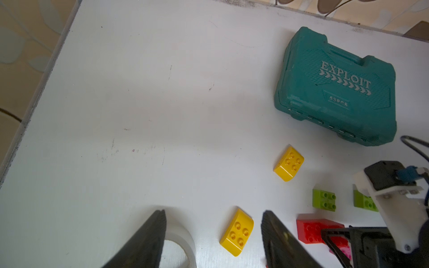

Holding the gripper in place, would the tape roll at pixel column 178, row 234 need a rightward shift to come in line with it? Yes.
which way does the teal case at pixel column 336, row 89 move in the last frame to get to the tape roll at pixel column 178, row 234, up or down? Down.
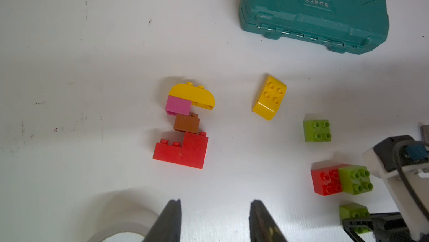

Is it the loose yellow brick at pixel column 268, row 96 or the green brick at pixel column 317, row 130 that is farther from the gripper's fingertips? The green brick.
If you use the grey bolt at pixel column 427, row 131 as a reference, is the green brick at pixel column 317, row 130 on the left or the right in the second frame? Left.
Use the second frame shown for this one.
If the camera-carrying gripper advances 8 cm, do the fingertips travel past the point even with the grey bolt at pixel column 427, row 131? No.
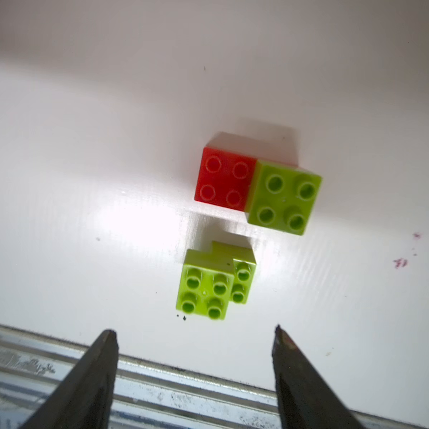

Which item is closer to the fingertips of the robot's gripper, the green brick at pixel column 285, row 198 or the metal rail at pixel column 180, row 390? The green brick.
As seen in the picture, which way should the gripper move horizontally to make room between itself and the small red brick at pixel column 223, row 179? Left.
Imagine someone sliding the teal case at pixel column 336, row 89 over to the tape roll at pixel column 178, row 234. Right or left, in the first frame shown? Left.
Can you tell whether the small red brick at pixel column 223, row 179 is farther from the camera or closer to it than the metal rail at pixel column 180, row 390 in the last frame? Closer.
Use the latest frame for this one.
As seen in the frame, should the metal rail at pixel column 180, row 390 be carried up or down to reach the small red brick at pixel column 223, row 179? Up.
